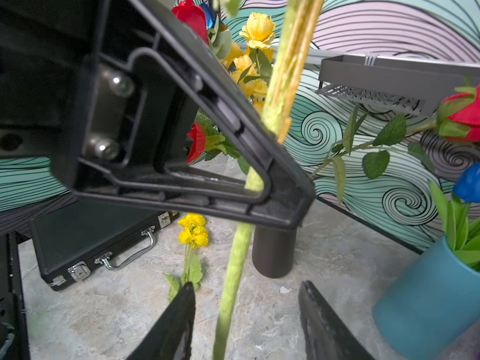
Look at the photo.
- Which side, right or left, should the arm veer to deliberately nudge the black case near <89, 229>? Format: JSON
- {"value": "left"}
- Scanning the photo from top to bottom, do you reach the yellow bloom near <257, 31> after the black vase? Format: JSON
- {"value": "no"}
